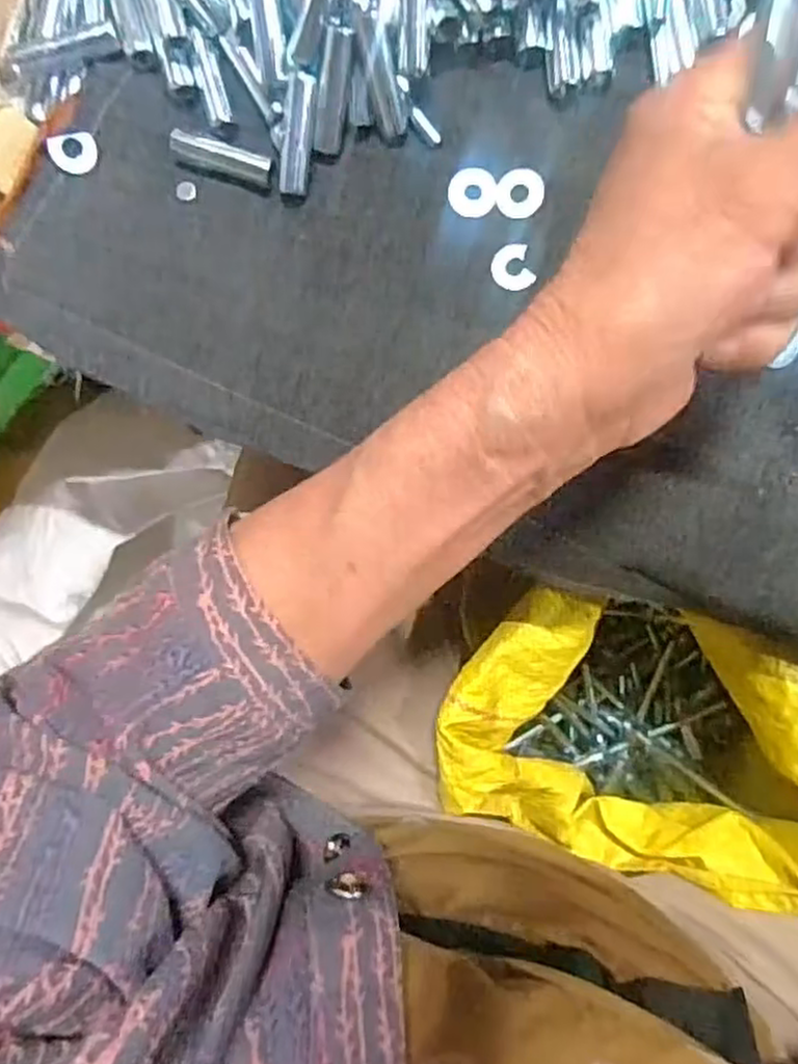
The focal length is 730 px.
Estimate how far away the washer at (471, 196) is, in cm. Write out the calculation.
Endpoints: (471, 168), (471, 219)
Real size ≈ 2.1 cm
Apparent size = 219 − 168 = 51 px
Distance from the camera = focal length × real size ÷ apparent size = 730 × 2.1 ÷ 51 = 30.1 cm
